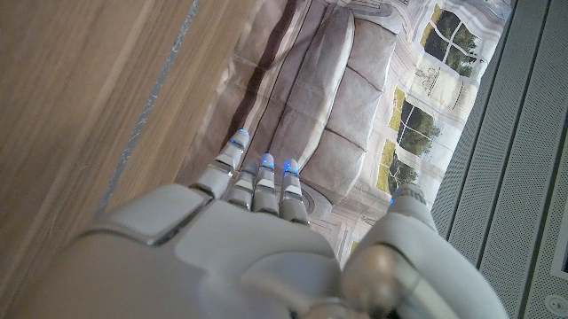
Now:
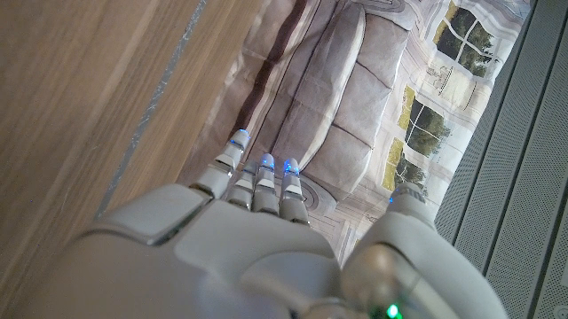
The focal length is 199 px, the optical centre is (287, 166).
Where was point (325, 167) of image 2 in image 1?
[319, 172]
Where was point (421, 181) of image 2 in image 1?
[414, 180]
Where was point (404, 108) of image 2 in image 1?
[395, 110]
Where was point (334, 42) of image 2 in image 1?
[324, 47]
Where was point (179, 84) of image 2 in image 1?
[170, 96]
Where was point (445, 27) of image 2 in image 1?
[431, 29]
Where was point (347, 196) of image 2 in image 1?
[342, 199]
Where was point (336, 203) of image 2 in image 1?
[332, 206]
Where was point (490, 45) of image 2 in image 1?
[474, 46]
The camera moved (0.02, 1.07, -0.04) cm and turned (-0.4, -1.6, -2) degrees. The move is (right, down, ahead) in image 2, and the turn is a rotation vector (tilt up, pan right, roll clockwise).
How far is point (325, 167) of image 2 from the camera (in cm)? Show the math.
Same point in image 1: (319, 172)
Lens distortion: small
Corrected for the turn = (319, 172) rotated by (0.4, 1.6, 2) degrees = (325, 172)
Parallax in y = 172 − 167 = 5 px, too small to triangulate
Depth ≈ 54.9 cm
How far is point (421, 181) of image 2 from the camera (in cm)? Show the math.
Same point in image 1: (414, 180)
Lens distortion: small
Corrected for the turn = (414, 180) rotated by (0.4, 1.6, 2) degrees = (421, 183)
Parallax in y = 183 − 181 = 2 px, too small to triangulate
Depth ≈ 70.1 cm
